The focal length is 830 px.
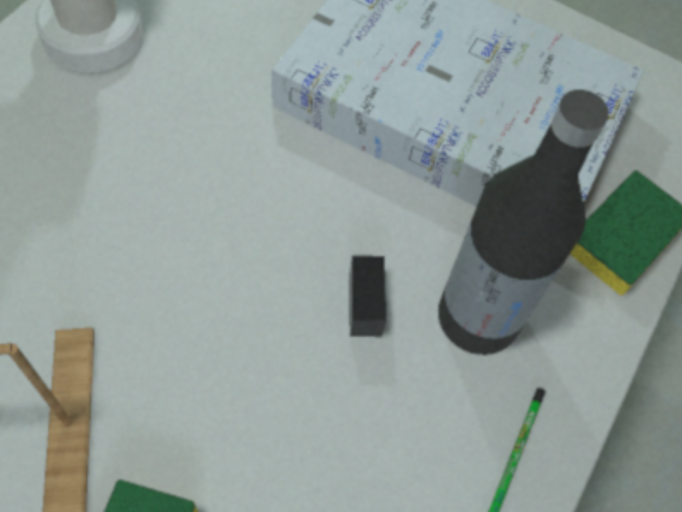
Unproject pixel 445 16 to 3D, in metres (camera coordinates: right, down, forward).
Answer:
(0.106, -0.243, 0.833)

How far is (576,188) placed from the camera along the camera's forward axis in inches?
21.15

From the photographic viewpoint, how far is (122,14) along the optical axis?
83.6 cm

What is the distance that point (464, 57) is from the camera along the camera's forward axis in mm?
810

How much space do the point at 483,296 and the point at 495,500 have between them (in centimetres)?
16.6

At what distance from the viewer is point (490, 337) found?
27.23 inches

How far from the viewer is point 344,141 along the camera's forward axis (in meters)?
0.822

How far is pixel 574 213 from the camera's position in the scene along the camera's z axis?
550 millimetres

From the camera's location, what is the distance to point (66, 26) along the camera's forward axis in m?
0.816

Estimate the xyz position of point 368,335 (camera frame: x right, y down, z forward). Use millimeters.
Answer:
(24, 69, 727)

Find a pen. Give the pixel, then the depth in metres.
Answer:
[512,464], 0.676 metres

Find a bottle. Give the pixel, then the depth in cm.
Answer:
(521, 232), 55.4 cm

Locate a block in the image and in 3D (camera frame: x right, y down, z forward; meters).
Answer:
[366,296], at (0.022, 0.034, 0.707)

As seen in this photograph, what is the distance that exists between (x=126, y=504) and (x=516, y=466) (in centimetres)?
30.3

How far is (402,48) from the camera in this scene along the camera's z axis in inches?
31.87

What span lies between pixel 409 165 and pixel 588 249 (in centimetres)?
18.5
